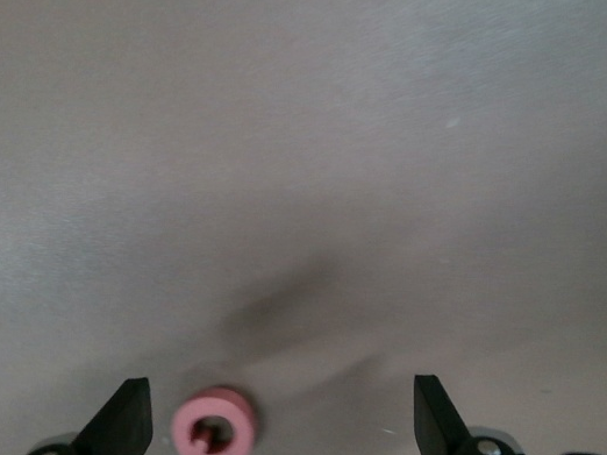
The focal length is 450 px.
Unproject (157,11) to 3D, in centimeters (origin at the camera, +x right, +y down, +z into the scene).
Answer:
(-5.4, -8.0, 16.6)

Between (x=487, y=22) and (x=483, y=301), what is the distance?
0.350ft

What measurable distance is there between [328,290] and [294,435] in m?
0.07

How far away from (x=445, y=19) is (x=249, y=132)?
84 mm

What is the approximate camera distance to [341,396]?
18.7 centimetres

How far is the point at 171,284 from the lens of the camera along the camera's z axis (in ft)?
0.60

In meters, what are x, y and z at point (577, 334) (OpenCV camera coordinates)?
(0.111, 0.043, 0.179)

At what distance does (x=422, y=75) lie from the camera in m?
0.17

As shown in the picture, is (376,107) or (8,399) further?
(8,399)

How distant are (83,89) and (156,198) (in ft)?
0.16

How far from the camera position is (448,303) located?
0.18m

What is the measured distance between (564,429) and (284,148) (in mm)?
164

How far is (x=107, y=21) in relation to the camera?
16.7 centimetres

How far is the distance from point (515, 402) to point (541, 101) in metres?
0.12

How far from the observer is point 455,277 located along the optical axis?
0.18 meters

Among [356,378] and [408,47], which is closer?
[408,47]

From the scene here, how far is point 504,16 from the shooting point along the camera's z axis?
0.16m

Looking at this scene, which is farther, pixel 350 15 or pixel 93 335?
pixel 93 335

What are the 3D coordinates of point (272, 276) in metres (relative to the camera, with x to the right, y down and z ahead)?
(-0.012, 0.019, 0.180)

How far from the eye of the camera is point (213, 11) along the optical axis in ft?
0.54

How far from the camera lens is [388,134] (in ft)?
0.56
